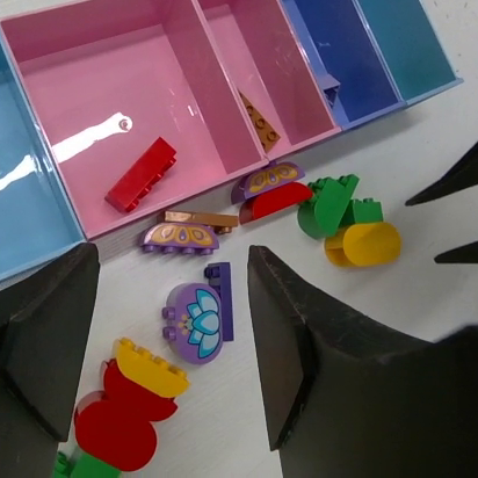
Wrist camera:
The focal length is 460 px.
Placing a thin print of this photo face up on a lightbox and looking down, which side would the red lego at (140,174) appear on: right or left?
left
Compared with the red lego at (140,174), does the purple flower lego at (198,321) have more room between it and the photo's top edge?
yes
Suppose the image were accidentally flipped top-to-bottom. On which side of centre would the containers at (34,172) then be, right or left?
left
